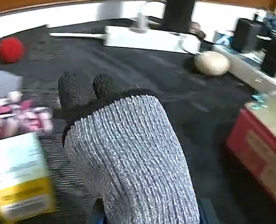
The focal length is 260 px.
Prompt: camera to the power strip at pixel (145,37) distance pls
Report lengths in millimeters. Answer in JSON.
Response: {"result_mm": 482}

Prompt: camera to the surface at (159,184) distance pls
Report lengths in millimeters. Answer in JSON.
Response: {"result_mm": 98}

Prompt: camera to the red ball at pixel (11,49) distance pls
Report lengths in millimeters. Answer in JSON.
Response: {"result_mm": 366}

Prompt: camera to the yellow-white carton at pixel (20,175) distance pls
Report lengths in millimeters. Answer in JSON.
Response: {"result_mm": 162}

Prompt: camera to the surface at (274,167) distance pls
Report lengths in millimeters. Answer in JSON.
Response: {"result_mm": 224}

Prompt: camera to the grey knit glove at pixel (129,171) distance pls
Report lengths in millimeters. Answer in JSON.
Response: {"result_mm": 99}

